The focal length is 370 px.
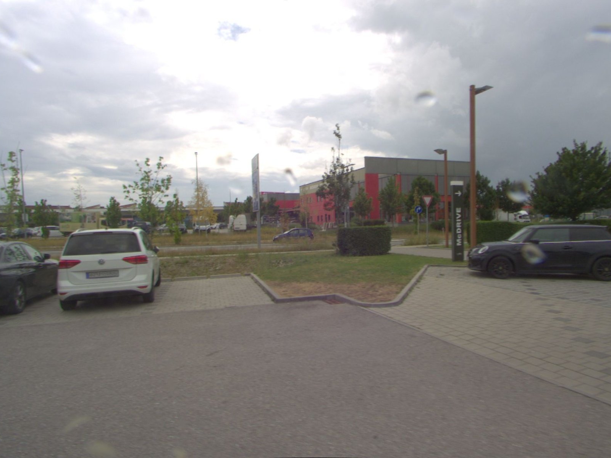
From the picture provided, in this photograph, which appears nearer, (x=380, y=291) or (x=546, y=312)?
(x=546, y=312)

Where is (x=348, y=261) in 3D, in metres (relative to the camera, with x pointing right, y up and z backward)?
(1.80, -1.31, -15.77)

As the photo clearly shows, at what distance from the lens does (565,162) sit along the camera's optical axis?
2477 cm

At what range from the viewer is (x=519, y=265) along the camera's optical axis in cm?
999

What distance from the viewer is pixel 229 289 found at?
9.95 metres

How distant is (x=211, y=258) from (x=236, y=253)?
11.7 ft

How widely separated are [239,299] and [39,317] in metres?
3.76

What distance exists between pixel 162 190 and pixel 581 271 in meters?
14.8

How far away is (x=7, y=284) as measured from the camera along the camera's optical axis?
7.30 m

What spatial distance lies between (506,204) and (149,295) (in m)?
67.5

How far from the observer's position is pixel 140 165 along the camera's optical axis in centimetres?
1568

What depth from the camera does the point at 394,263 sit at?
45.9 feet

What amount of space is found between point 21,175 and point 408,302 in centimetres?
1569

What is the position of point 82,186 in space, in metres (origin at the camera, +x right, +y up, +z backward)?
(-24.24, 4.47, -41.48)

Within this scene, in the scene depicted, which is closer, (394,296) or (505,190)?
(394,296)

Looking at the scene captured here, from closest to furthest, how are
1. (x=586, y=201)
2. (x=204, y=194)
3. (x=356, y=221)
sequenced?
1. (x=586, y=201)
2. (x=204, y=194)
3. (x=356, y=221)

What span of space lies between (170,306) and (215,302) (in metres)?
0.91

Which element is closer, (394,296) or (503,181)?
(394,296)

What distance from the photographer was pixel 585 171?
2368cm

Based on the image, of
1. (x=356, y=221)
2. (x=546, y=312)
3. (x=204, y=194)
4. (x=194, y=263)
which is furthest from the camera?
(x=356, y=221)

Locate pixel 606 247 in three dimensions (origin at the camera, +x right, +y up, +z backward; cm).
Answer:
(773, -47, -944)

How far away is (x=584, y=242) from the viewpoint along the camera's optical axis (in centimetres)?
954

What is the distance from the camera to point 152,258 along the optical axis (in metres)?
8.59
